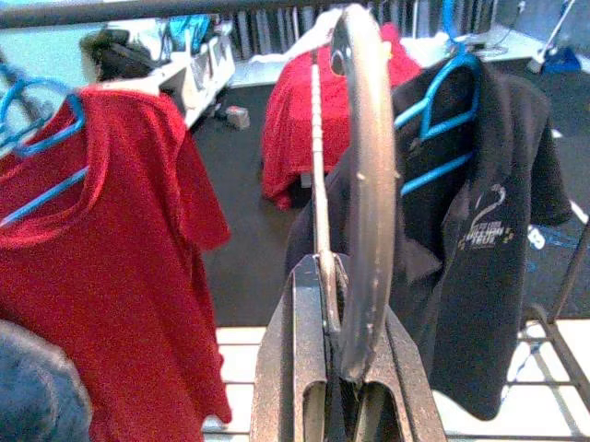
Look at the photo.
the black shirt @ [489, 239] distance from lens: 488 mm.
